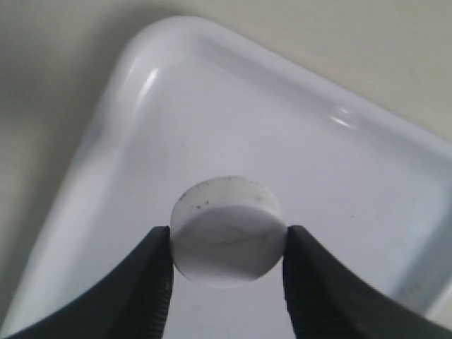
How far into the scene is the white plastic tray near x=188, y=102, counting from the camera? 16.5 centimeters
